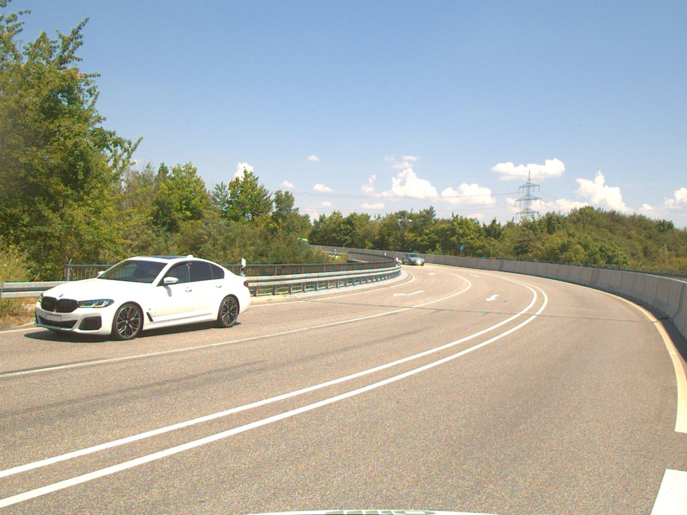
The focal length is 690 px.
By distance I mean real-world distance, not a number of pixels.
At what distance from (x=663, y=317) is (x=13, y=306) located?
18.4m

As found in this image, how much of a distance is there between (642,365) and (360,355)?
182 inches

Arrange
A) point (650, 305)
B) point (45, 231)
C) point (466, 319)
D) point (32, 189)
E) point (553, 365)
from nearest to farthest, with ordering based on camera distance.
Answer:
point (553, 365) < point (466, 319) < point (45, 231) < point (32, 189) < point (650, 305)

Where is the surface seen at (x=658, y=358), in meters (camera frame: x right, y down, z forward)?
(5.60, 1.71, 12.36)

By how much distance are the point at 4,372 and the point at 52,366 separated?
0.63 m

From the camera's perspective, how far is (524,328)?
17076 mm

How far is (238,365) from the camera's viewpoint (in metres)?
10.1

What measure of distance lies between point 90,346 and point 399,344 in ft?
18.4

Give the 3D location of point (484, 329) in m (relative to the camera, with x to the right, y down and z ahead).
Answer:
(3.36, 1.64, 16.50)

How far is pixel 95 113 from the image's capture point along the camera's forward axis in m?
24.8

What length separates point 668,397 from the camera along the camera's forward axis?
8573 mm

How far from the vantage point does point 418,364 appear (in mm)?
10766

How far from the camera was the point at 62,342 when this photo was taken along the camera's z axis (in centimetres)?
1240

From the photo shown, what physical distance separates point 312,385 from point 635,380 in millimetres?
4692

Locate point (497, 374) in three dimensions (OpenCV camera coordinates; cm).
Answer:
(221, 160, 993)

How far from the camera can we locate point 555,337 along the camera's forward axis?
1526 centimetres

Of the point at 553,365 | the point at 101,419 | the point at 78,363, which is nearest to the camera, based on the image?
the point at 101,419

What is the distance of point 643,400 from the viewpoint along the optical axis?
27.3 feet

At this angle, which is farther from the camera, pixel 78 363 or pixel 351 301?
pixel 351 301

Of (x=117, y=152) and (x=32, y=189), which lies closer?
(x=32, y=189)

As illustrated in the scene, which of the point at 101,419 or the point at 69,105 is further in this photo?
the point at 69,105

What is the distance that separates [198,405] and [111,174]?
21.8 m

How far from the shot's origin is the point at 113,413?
6888 mm
